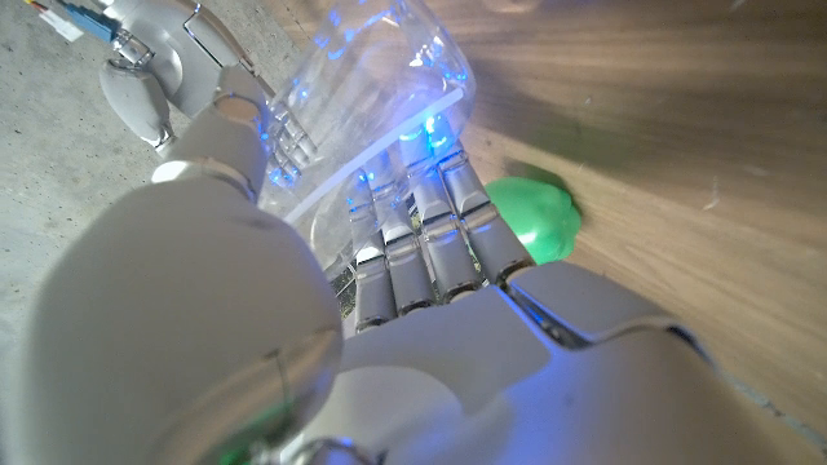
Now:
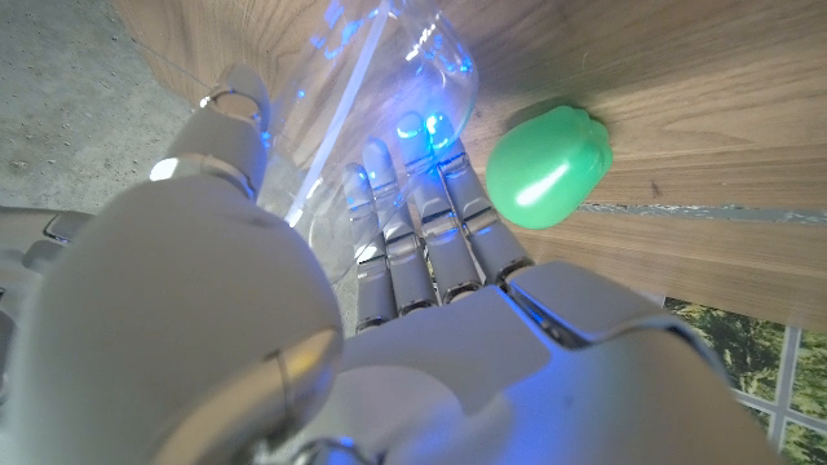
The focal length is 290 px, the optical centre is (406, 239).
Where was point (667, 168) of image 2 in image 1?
[617, 270]
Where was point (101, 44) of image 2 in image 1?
out of view
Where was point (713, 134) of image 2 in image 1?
[655, 272]
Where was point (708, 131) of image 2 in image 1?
[653, 267]
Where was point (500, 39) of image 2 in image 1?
[523, 105]
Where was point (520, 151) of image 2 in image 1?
[503, 205]
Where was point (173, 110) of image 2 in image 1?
out of view
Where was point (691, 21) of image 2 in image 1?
[666, 194]
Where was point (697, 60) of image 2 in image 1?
[661, 220]
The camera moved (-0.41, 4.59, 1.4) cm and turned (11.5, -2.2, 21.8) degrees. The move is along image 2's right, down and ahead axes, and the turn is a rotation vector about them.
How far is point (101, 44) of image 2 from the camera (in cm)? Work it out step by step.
In image 1: out of view, so can't triangulate
Depth ≈ 58.6 cm
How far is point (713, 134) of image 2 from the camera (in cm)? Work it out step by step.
In image 1: (655, 272)
Lens distortion: small, but non-square pixels can throw off triangulation
Depth ≈ 16.0 cm
